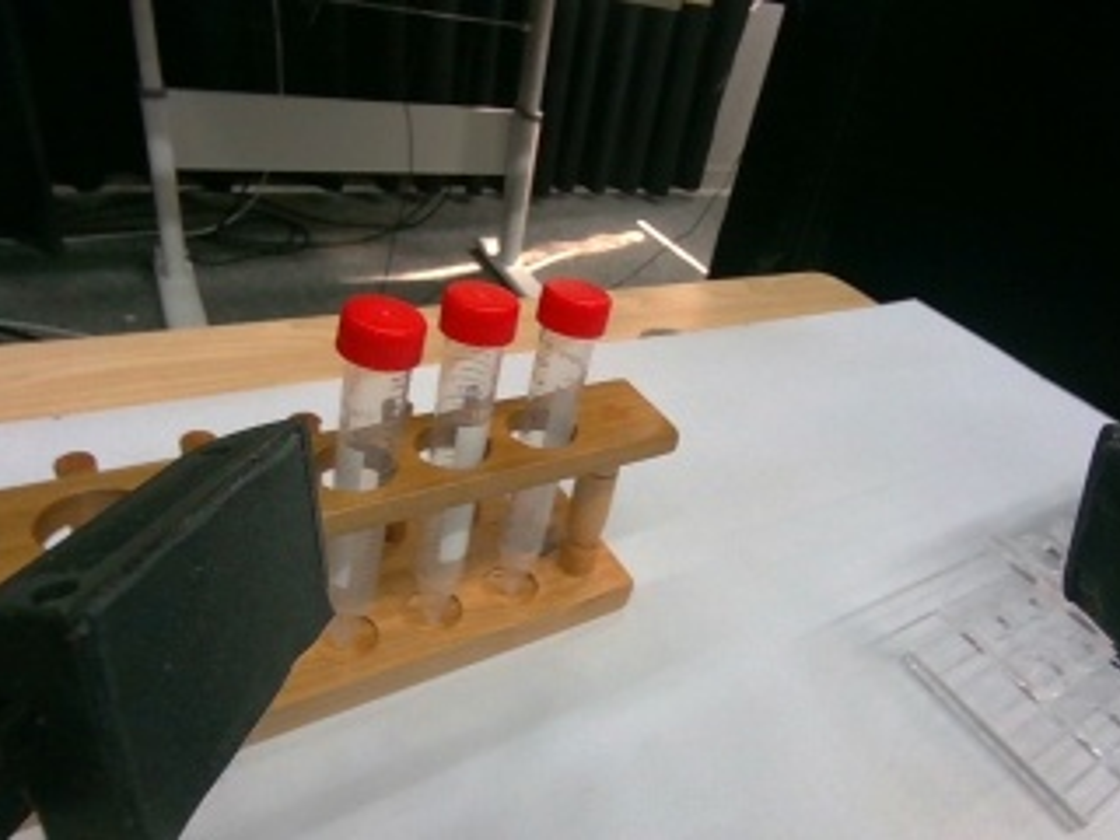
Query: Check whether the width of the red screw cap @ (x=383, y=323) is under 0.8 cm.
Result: no
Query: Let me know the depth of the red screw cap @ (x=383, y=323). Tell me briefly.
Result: Depth: 18.4 cm.
